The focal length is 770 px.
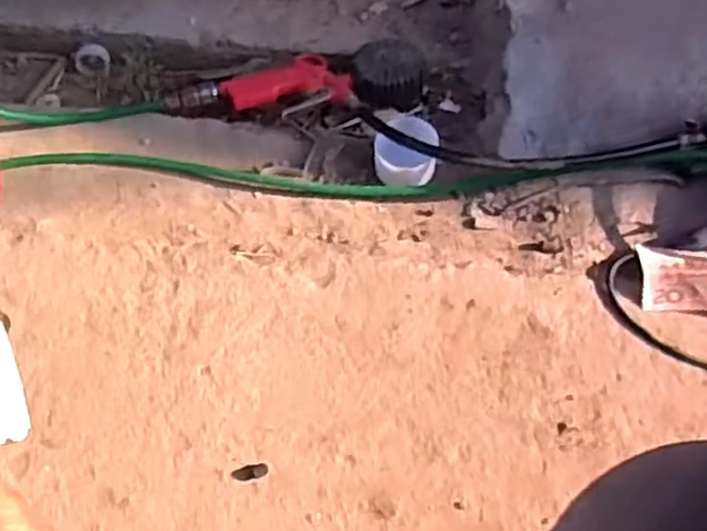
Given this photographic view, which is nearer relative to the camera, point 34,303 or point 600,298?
point 34,303

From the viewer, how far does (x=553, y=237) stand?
741mm

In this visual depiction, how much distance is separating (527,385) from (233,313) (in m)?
0.256

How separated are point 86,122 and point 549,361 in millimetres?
480

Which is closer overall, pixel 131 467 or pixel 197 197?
pixel 131 467

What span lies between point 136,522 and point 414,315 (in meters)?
0.288

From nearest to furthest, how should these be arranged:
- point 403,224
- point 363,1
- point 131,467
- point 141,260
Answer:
point 131,467 < point 141,260 < point 403,224 < point 363,1

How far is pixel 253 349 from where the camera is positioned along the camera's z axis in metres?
0.642

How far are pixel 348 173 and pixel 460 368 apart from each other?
0.700 ft

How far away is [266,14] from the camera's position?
802 mm

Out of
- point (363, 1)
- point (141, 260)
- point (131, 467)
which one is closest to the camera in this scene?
point (131, 467)

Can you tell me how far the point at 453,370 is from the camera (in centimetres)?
66.5

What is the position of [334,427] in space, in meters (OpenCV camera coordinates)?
(-0.017, 0.132, 0.627)

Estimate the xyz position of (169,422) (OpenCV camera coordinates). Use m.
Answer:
(-0.148, 0.126, 0.603)

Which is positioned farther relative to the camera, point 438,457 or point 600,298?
point 600,298

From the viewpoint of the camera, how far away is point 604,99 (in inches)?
29.94

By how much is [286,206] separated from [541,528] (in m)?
0.348

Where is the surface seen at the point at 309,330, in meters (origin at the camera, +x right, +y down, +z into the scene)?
(-0.039, 0.055, 0.659)

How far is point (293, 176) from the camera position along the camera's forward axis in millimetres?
737

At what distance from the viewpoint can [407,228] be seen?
2.417ft

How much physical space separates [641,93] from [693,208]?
0.392 feet

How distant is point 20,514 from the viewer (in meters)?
0.317

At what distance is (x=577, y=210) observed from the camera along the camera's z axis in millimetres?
751
